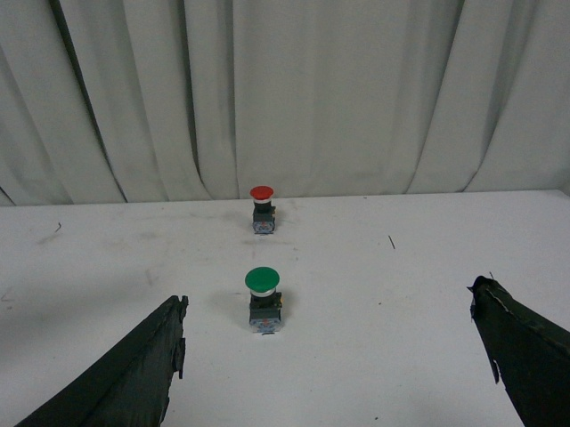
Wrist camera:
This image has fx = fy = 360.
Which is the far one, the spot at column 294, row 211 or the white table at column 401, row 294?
the spot at column 294, row 211
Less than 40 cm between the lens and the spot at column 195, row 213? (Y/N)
N
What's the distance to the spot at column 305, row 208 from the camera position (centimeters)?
67.9 cm
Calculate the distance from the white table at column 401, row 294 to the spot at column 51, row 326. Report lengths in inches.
17.8 in
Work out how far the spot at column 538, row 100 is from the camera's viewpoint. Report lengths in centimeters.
58.8 cm
